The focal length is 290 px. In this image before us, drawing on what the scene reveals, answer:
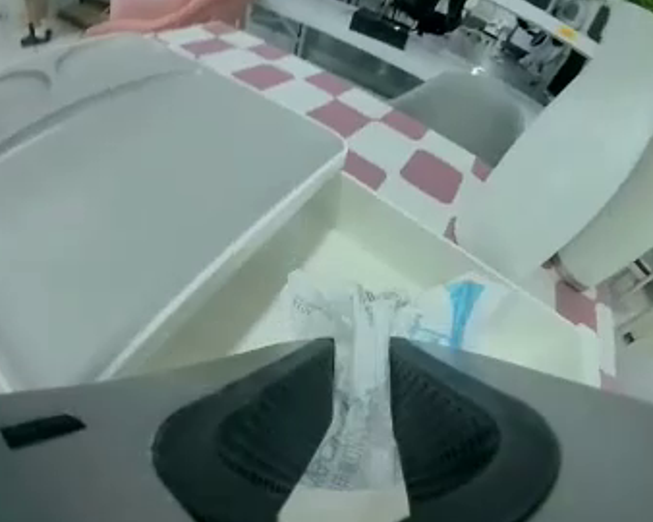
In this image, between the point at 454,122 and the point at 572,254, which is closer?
the point at 572,254

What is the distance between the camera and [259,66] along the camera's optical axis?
387 millimetres

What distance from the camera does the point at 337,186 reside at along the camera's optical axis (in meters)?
0.18

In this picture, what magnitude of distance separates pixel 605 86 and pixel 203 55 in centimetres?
50.9

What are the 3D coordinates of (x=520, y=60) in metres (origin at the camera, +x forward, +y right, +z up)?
(4.079, 3.819, 3.793)

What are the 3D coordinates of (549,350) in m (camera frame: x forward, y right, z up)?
(0.172, 0.151, -0.070)

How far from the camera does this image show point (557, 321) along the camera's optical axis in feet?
0.55

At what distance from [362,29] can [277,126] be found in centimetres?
122.3

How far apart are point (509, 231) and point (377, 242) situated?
11.8 centimetres

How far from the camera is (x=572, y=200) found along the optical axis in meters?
0.17

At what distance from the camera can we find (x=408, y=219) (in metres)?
0.18

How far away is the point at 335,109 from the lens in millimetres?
361

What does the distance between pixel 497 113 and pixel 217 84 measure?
26.80 inches

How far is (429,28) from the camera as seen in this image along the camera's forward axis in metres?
1.87

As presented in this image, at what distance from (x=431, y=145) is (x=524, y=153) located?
192 mm

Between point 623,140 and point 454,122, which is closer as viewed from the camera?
point 623,140

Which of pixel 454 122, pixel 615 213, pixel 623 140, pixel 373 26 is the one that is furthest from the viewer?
pixel 373 26

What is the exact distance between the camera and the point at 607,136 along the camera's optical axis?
0.13 meters

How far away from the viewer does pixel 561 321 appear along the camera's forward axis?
0.17 metres

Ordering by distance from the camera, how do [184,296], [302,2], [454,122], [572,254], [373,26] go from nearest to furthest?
1. [184,296]
2. [572,254]
3. [454,122]
4. [373,26]
5. [302,2]

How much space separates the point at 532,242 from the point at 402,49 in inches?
47.57

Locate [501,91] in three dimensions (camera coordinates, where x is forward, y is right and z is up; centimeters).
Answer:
(57.5, 44.4, 41.4)

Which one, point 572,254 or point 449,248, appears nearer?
point 449,248
